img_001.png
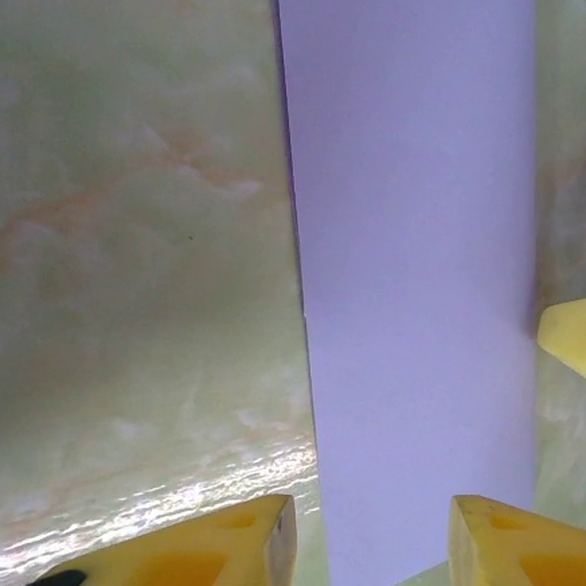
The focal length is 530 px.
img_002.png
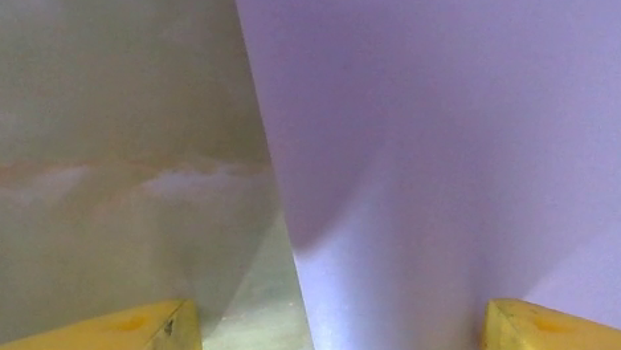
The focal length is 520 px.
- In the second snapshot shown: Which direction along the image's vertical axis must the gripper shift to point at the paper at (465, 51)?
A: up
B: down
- A
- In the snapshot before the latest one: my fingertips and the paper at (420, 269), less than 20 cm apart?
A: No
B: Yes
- B
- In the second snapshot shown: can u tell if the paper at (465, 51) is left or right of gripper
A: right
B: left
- A
